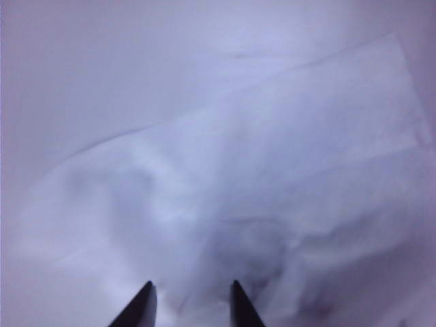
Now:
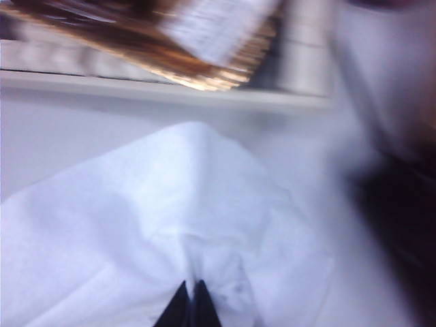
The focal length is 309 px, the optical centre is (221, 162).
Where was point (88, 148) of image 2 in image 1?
out of view
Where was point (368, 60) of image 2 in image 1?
out of view
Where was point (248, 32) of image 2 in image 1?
out of view
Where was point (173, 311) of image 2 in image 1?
on the gripper
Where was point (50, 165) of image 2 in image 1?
out of view
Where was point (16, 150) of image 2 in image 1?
out of view
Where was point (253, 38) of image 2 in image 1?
out of view
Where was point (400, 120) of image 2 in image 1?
out of view
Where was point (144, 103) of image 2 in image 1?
out of view
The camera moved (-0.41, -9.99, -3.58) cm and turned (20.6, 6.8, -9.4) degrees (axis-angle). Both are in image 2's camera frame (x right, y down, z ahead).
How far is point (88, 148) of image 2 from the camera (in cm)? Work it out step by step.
In image 1: out of view, so can't triangulate
Depth ≈ 22.1 cm
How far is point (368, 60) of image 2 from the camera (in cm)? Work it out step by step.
In image 1: out of view, so can't triangulate
Depth ≈ 20.7 cm
